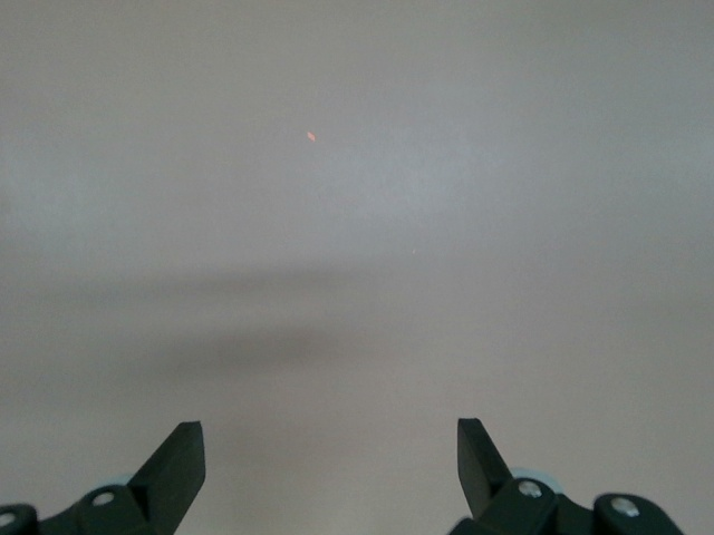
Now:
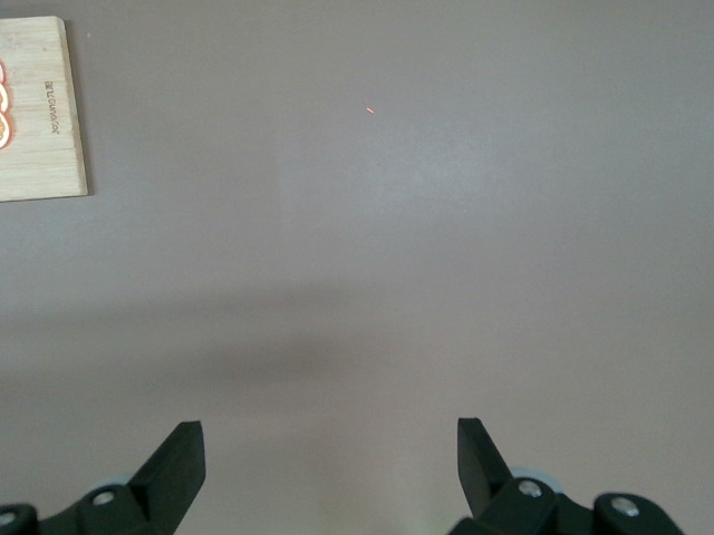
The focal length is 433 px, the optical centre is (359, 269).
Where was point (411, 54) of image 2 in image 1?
[357, 77]
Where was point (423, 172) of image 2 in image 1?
[368, 207]
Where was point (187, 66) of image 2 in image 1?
[105, 79]
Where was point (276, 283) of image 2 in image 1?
[201, 325]
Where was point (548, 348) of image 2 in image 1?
[500, 402]
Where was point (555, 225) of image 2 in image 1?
[510, 270]
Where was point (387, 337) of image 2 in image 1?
[325, 387]
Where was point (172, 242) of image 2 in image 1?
[84, 275]
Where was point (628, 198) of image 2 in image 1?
[589, 244]
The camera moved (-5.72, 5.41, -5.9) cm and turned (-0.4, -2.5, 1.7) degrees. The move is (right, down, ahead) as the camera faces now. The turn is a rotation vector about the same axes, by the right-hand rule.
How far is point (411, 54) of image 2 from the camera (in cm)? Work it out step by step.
Match in image 1: (357, 77)
Lens distortion: small
Corrected for the turn = (357, 77) rotated by (0.4, 2.5, -1.7) degrees = (370, 73)
Parallax in x = 370 − 411 = -41 px
Pixels from centre = 370 − 359 = 11 px
Depth = (focal length × move right − pixels from centre × move ahead) ÷ parallax = (433 × (-5.72) − 11 × (-5.9)) ÷ (-41) = (-2476.76 − (-64.9)) ÷ (-41) = -2411.86 ÷ (-41) = 58.8 cm
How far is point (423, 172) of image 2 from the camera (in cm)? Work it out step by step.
Match in image 1: (368, 207)
Lens distortion: small
Corrected for the turn = (368, 207) rotated by (0.4, 2.5, -1.7) degrees = (385, 203)
Parallax in x = 385 − 423 = -38 px
Pixels from centre = 385 − 359 = 26 px
Depth = (focal length × move right − pixels from centre × move ahead) ÷ parallax = (433 × (-5.72) − 26 × (-5.9)) ÷ (-38) = (-2476.76 − (-153.4)) ÷ (-38) = -2323.36 ÷ (-38) = 61.1 cm
